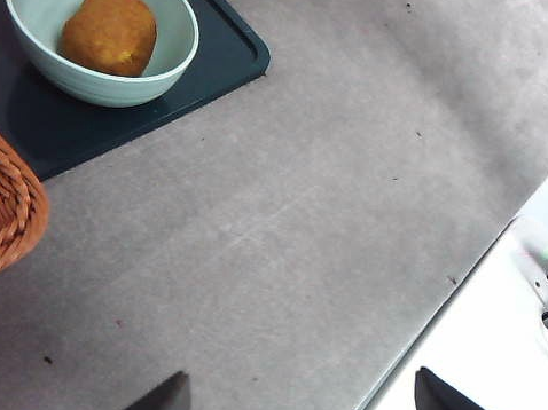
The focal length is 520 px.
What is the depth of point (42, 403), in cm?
28.3
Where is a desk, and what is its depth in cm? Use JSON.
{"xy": [274, 213], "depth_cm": 40.5}
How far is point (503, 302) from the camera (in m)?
0.47
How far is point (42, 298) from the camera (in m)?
0.31
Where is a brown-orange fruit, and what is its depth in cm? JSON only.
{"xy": [108, 32], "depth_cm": 35.0}
